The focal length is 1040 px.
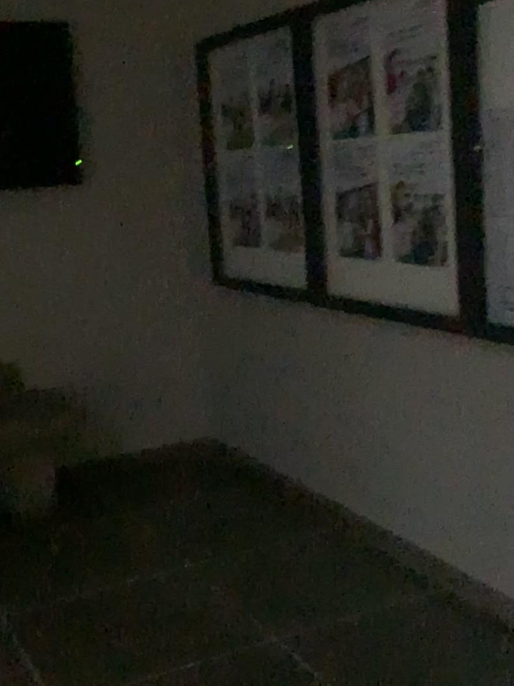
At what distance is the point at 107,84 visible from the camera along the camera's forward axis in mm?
4799

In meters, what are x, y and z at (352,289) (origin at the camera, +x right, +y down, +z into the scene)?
(0.35, -0.20, 3.85)

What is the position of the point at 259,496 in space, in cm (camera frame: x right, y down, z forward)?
(1, 67, 460)

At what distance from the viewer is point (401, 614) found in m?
3.33

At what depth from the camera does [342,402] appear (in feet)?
13.3

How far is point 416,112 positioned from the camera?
3308mm

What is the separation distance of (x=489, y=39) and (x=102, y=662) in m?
2.14

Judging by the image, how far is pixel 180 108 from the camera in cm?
489

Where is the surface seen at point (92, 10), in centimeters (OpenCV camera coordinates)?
(-76, -153, 471)

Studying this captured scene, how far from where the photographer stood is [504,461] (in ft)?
10.5

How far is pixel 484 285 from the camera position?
312 centimetres

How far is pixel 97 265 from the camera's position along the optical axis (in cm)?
490

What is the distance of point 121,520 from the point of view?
435cm
